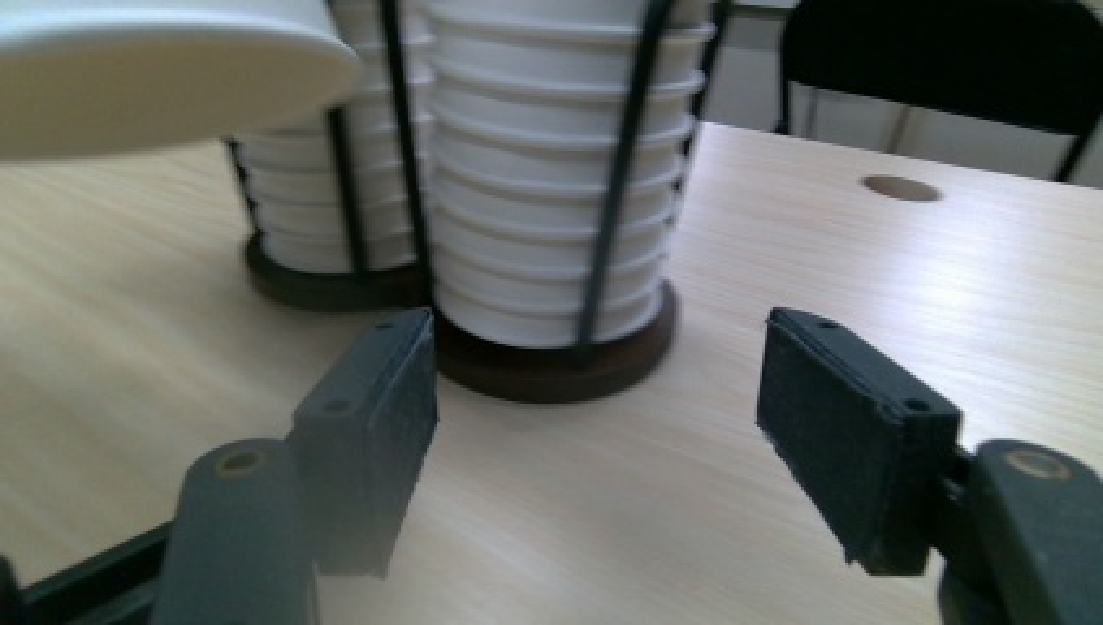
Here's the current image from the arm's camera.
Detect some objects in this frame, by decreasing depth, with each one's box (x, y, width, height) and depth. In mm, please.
1. black chair: [775, 0, 328, 182], 717 mm
2. white bowl: [260, 232, 156, 41], 231 mm
3. white bowl: [255, 198, 156, 39], 228 mm
4. white bowl: [245, 159, 182, 44], 220 mm
5. stack of white bowls: [234, 0, 200, 273], 212 mm
6. white bowl: [237, 117, 195, 55], 207 mm
7. white bowl: [271, 76, 163, 57], 203 mm
8. black bowl rack: [226, 0, 505, 404], 190 mm
9. white bowl: [434, 281, 229, 68], 186 mm
10. white bowl: [432, 242, 234, 63], 185 mm
11. white bowl: [429, 198, 240, 73], 184 mm
12. white bowl: [432, 164, 244, 65], 169 mm
13. white bowl: [432, 109, 260, 81], 161 mm
14. white bowl: [429, 60, 276, 81], 156 mm
15. stack of white bowls: [424, 0, 291, 349], 148 mm
16. white bowl: [427, 5, 288, 84], 143 mm

